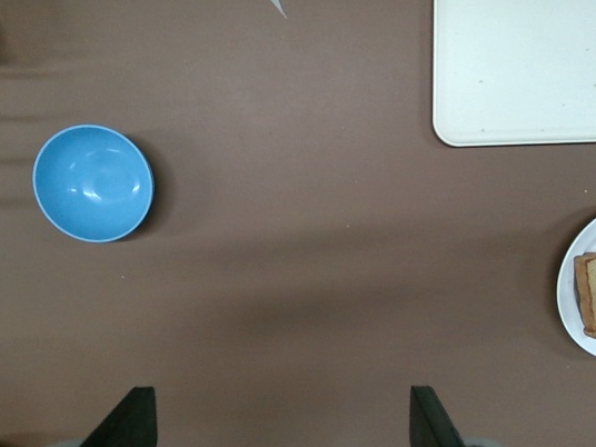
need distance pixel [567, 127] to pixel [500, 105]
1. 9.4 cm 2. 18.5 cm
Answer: 1
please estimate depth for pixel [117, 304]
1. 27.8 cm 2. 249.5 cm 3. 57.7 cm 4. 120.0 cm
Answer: 3
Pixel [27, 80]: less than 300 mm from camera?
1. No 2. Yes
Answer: 1
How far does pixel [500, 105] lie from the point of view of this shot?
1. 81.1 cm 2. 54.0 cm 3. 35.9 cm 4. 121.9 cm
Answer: 2
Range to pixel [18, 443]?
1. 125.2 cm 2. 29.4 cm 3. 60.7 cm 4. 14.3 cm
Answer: 3
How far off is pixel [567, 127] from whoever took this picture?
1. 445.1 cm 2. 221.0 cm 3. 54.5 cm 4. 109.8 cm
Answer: 3
